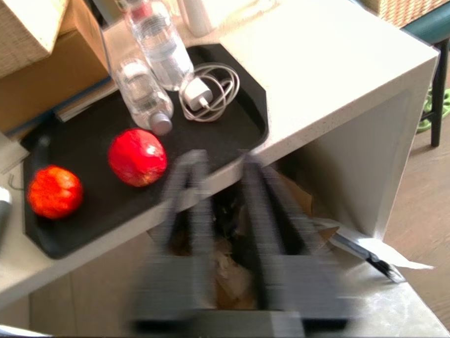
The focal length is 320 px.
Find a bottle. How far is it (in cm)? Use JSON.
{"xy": [154, 31], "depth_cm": 49.4}
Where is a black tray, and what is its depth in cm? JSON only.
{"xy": [68, 145], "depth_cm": 63.4}
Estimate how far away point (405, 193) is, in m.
1.195
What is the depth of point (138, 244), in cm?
145.8
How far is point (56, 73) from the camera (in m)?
0.655
